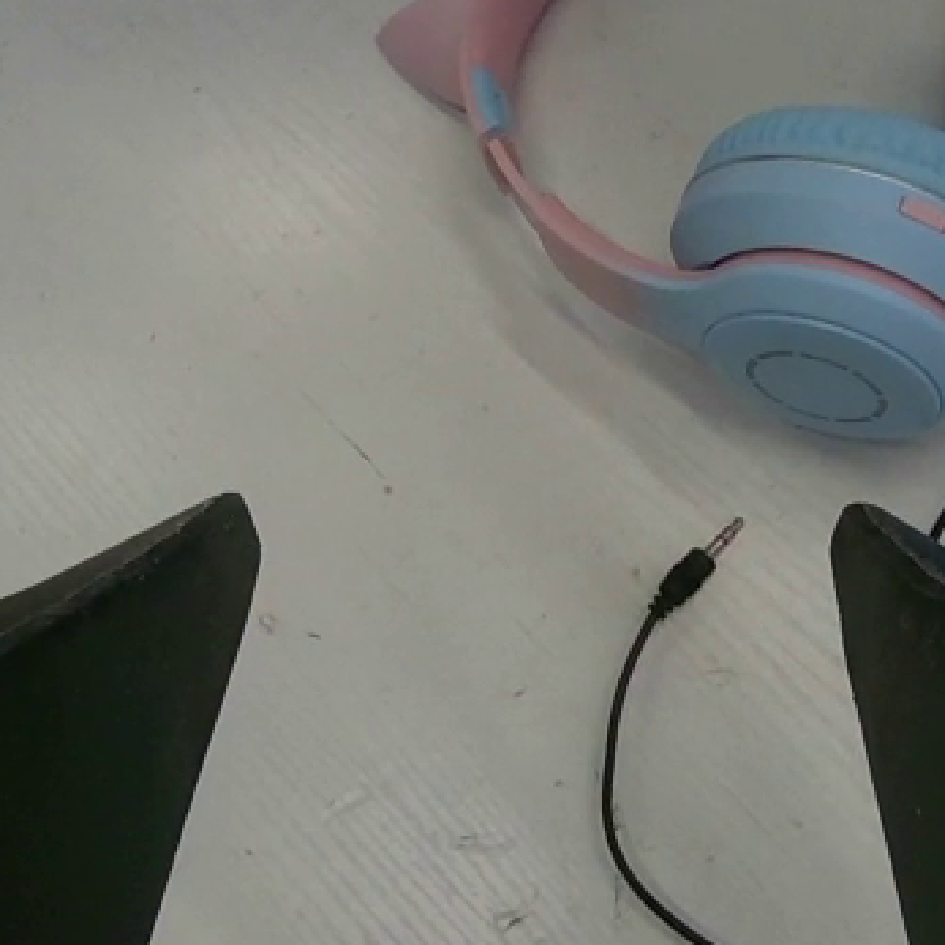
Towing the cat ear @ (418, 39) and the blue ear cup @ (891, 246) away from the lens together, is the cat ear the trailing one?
No
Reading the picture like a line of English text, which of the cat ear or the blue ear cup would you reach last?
The blue ear cup
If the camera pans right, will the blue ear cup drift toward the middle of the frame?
Yes
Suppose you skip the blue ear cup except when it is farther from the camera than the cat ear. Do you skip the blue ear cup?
Yes
